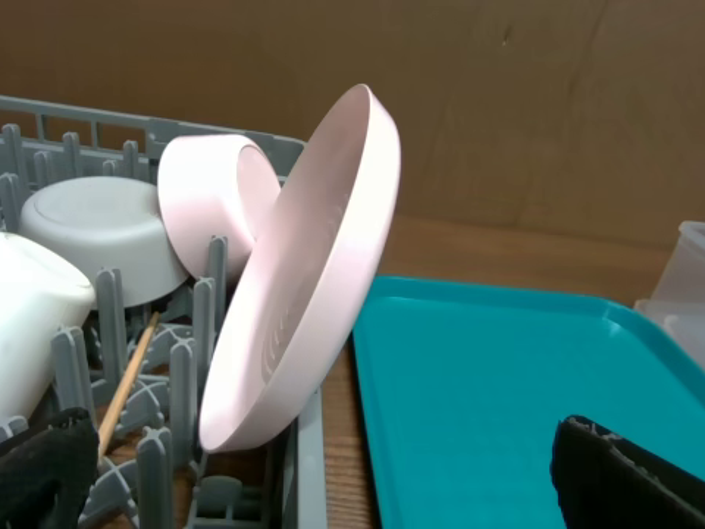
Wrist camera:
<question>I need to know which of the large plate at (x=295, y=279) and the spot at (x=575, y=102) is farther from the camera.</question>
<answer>spot at (x=575, y=102)</answer>
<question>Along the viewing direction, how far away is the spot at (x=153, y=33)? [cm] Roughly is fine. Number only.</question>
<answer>50</answer>
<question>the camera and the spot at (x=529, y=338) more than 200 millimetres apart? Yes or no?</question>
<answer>yes</answer>
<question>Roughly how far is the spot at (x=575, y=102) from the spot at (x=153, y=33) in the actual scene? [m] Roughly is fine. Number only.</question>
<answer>0.49</answer>
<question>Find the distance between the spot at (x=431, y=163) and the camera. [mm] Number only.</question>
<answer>602</answer>
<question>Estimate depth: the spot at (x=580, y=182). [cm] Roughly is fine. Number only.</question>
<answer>64</answer>
